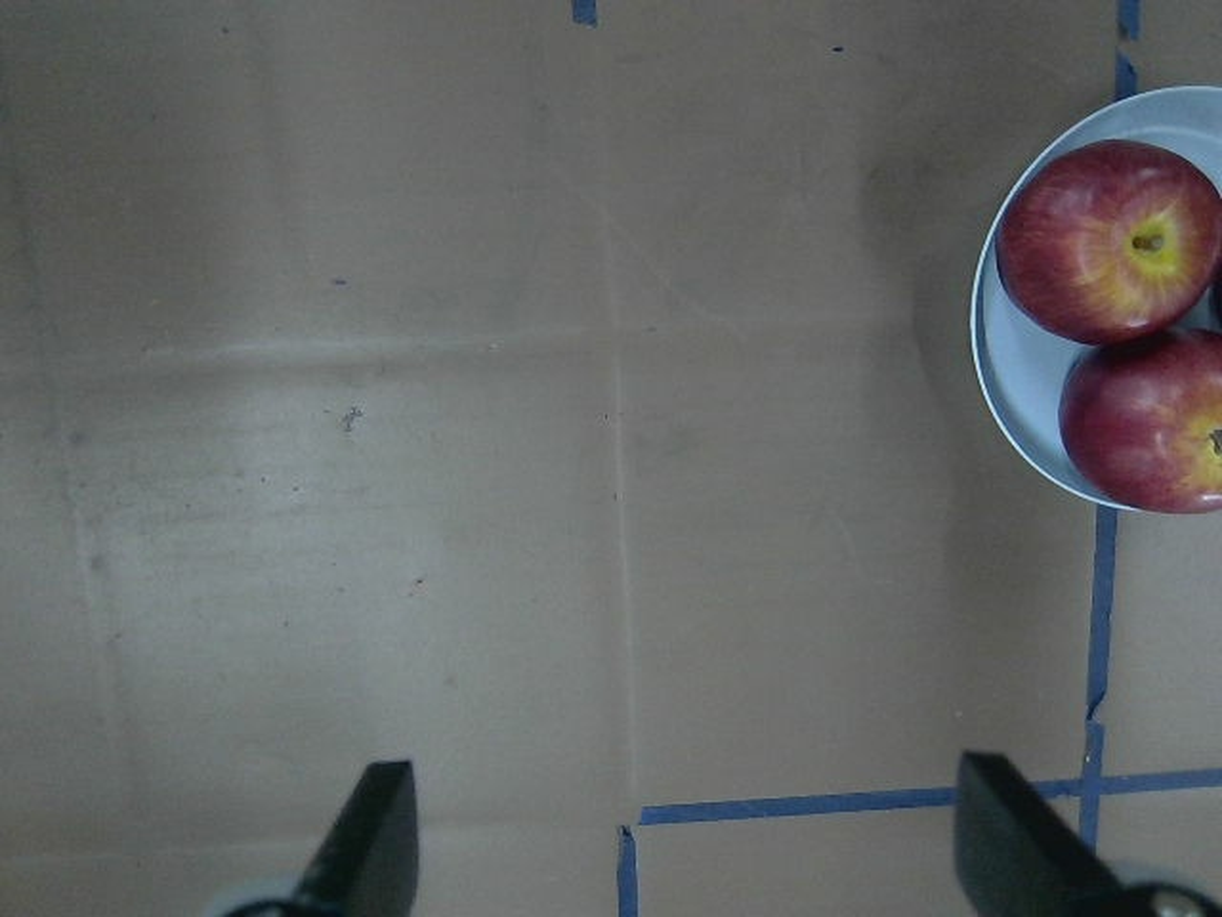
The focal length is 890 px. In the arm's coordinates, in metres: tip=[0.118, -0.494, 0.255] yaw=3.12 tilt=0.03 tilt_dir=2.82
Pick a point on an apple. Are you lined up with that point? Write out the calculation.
Apple: at (1110, 239)
Spot straight below the gripper: (626, 522)
Offset right in the image ~ 0.181 m
Offset up in the image ~ 0.116 m
Image right, in the arm's axes = (cos(yaw), sin(yaw)) = (cos(3.12), sin(3.12)) = (-1.000, 0.022)
Image up, in the arm's axes = (-sin(yaw), cos(yaw)) = (-0.022, -1.000)
Move = offset right * image right + offset up * image up = 0.181 * (-1.000, 0.022) + 0.116 * (-0.022, -1.000) = (-0.184, -0.112) m
New position = tip + move = (0.118, -0.494) + (-0.184, -0.112) = (-0.066, -0.606) m
Length of the move = sqrt((-0.184)**2 + (-0.112)**2) = 0.215 m
Lined up (within 0.02 m)? 0.215 >= 0.02, so no
